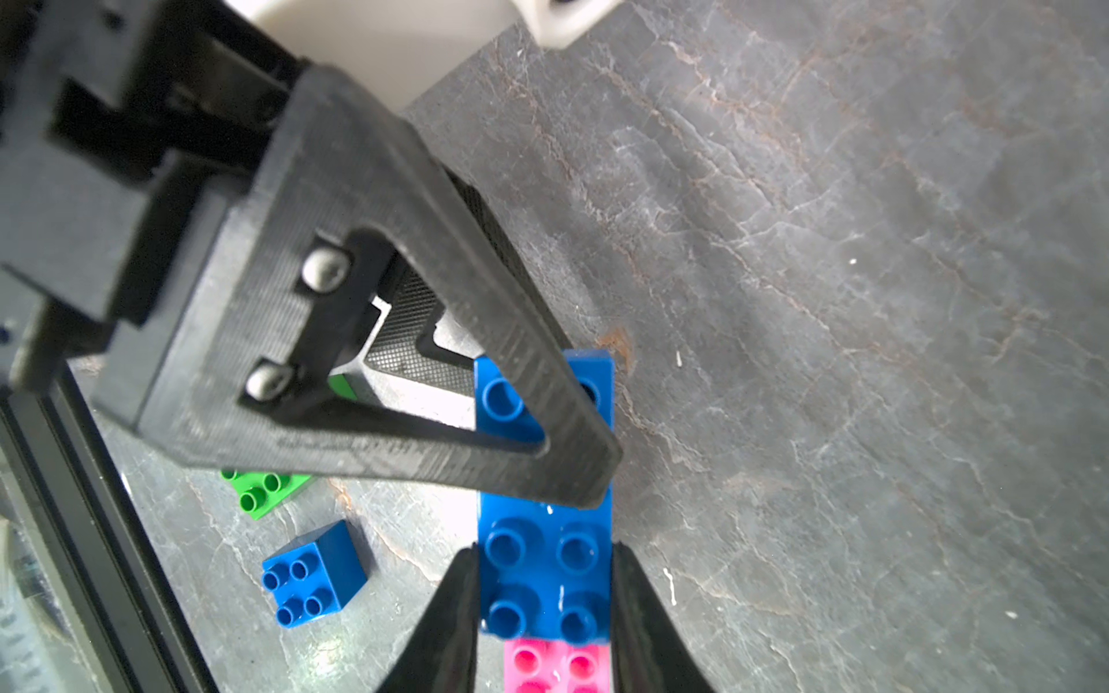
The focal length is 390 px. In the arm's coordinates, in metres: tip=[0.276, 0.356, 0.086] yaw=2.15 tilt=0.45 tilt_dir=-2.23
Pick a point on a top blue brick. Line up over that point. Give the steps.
Top blue brick: pixel (543, 576)
Going straight down, the gripper lands at: (547, 567)
Error right in the image ≈ 0.000 m
Error up in the image ≈ 0.002 m
Image right, in the arm's axes = (cos(yaw), sin(yaw)) = (cos(2.15), sin(2.15)) = (-0.547, 0.837)
Image up, in the arm's axes = (-sin(yaw), cos(yaw)) = (-0.837, -0.547)
Move = error right × image right + error up × image up = 0.000 × (-0.547, 0.837) + 0.002 × (-0.837, -0.547) = (-0.002, -0.001) m
Target = tip + move = (0.276, 0.356) + (-0.002, -0.001) = (0.274, 0.355) m
Length of the move = √((-0.002)² + (-0.001)²) = 0.002 m
Lined up before the move (within 0.02 m)? 0.002 < 0.02, so yes
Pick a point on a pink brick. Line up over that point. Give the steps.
Pink brick: pixel (555, 666)
Going straight down, the gripper lands at: (547, 567)
Error right in the image ≈ 0.002 m
Error up in the image ≈ -0.021 m
Image right, in the arm's axes = (cos(yaw), sin(yaw)) = (cos(2.15), sin(2.15)) = (-0.547, 0.837)
Image up, in the arm's axes = (-sin(yaw), cos(yaw)) = (-0.837, -0.547)
Move = error right × image right + error up × image up = 0.002 × (-0.547, 0.837) + (-0.021) × (-0.837, -0.547) = (0.016, 0.013) m
Target = tip + move = (0.276, 0.356) + (0.016, 0.013) = (0.292, 0.369) m
Length of the move = √(0.016² + 0.013²) = 0.021 m
Lined up before the move (within 0.02 m)? 0.021 ≥ 0.02, so no
